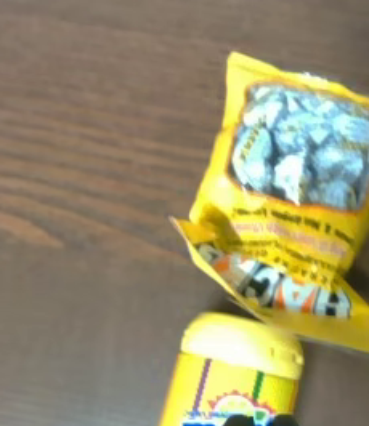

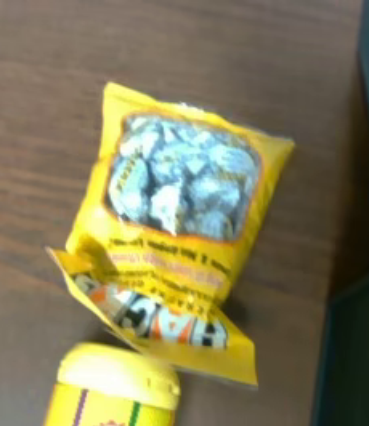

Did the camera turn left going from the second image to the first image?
yes
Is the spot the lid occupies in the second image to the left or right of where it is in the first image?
left
